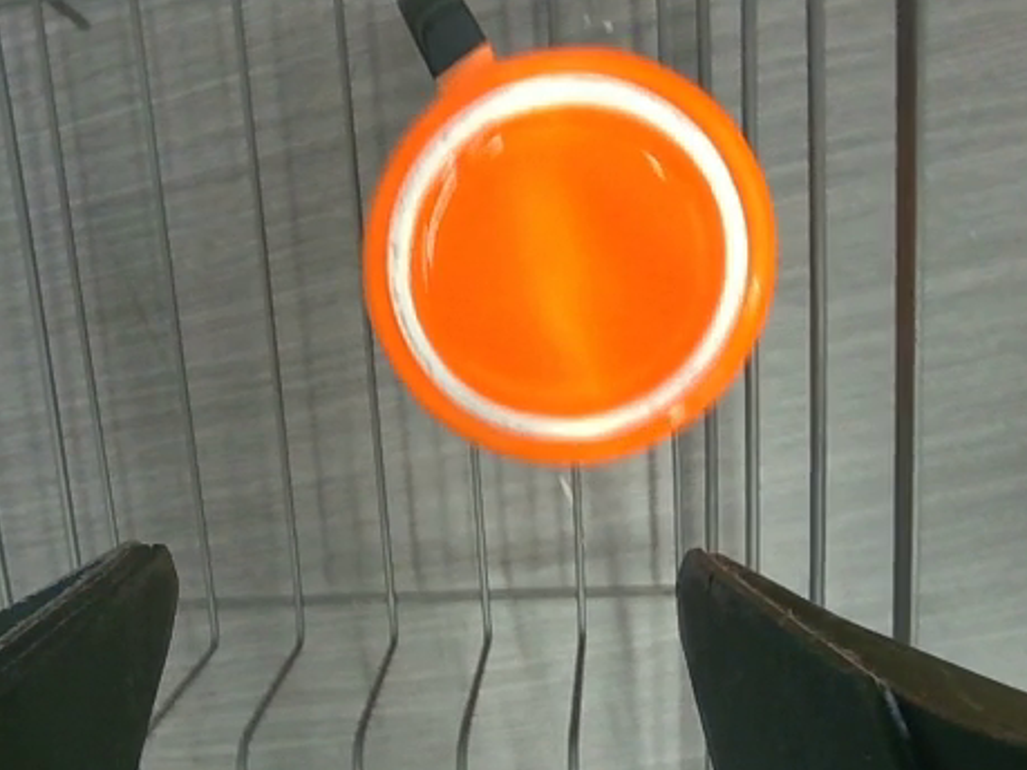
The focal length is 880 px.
Someone named the side of the mug that the rack bars is on and got it wrong. Which side did they name, right or left? Format: JSON

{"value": "right"}

After a 180-degree roll of the camera about its lens axis, is the rack bars pictured to the left or right of the mug? Format: JSON

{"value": "right"}

If the mug is ranked as more distant from the camera than the rack bars, is that ranking wrong or correct? Format: JSON

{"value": "wrong"}

